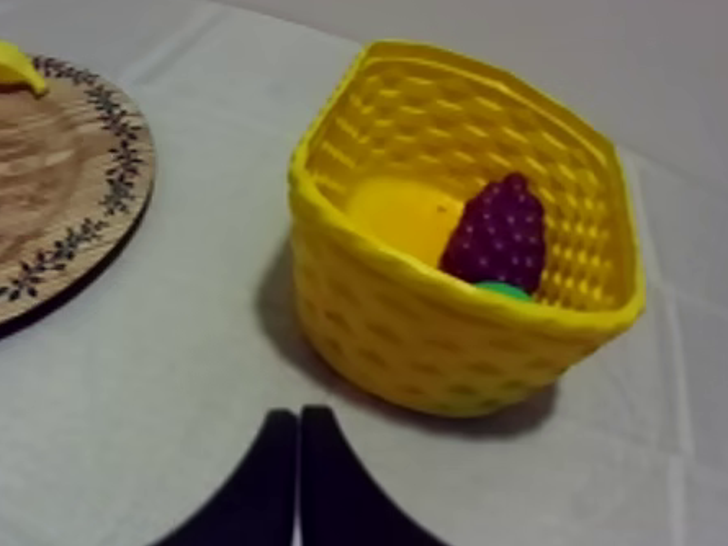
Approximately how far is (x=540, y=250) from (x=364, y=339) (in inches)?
5.97

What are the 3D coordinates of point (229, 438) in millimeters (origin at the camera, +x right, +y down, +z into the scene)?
(-63, 79, 290)

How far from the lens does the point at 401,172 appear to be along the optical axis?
0.459 m

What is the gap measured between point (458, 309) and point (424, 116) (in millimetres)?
218

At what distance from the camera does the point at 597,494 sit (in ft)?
1.057

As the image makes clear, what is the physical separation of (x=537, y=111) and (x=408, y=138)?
9.3 cm

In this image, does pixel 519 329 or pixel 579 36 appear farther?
pixel 579 36

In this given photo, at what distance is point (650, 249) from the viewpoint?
0.513 metres

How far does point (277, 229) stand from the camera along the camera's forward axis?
1.308 ft

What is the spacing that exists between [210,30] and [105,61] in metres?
0.122

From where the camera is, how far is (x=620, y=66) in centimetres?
59.7

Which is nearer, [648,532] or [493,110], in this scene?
[648,532]

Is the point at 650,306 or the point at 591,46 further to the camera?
the point at 591,46

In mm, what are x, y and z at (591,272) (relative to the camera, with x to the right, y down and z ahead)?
(132, -1, 353)

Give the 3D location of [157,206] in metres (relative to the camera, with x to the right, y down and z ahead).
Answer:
(-0.129, -0.042, 0.385)

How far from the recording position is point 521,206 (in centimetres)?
40.5

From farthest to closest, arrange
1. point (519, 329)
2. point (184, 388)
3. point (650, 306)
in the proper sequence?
point (650, 306), point (184, 388), point (519, 329)

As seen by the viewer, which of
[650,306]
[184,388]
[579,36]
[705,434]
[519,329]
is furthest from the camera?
[579,36]

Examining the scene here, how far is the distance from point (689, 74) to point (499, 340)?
1.614ft

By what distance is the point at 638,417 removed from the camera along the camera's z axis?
14.60 inches

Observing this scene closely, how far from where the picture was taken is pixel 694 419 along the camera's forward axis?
38.3 centimetres

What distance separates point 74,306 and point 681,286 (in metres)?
0.455

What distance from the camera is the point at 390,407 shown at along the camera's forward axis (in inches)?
12.91
